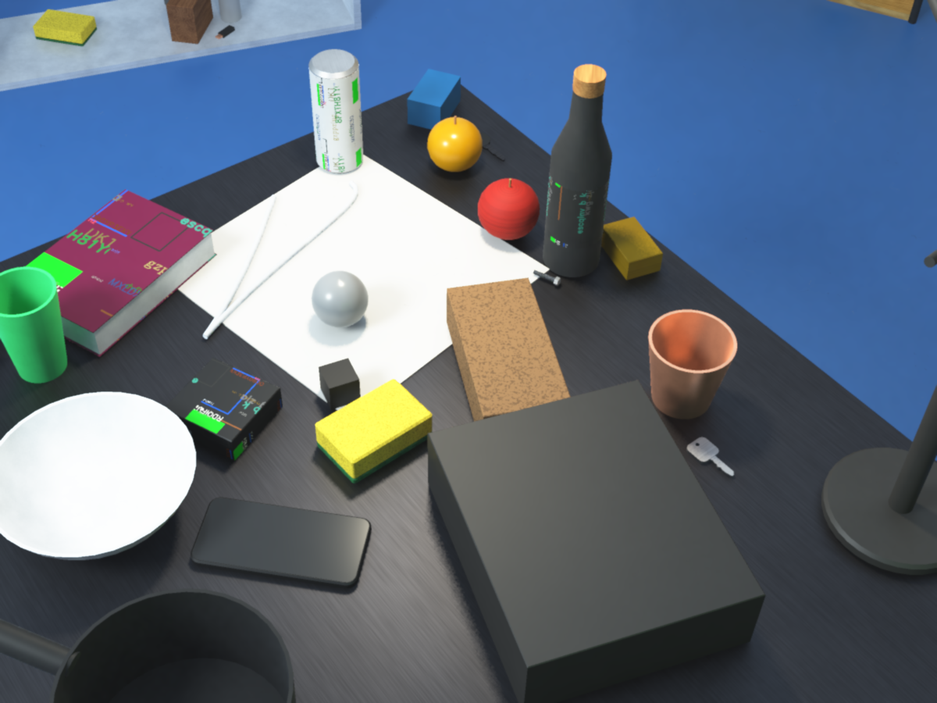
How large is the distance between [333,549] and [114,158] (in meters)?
1.61

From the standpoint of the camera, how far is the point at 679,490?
3.524 ft

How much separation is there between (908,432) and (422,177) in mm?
1017

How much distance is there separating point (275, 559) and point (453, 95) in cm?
66.5

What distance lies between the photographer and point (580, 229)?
51.26 inches

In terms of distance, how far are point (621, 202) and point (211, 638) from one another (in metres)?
1.59

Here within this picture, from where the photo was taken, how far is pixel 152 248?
4.321ft

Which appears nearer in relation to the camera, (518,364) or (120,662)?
(120,662)

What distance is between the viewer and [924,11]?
2927 mm

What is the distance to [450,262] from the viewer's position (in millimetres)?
1363

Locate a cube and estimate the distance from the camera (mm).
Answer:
[339,383], 1201 mm

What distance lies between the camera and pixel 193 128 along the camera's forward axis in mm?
2575

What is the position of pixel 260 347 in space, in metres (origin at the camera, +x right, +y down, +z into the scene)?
(-0.204, -0.003, 1.271)

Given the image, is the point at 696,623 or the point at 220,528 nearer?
the point at 696,623

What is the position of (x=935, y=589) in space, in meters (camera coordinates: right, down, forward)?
(0.395, 0.201, 1.095)

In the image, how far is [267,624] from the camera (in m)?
0.95

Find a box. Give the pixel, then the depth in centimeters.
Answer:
[226, 407], 118.4 centimeters

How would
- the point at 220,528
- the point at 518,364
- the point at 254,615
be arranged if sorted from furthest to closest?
the point at 518,364, the point at 220,528, the point at 254,615

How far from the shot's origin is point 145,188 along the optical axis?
2.44 metres
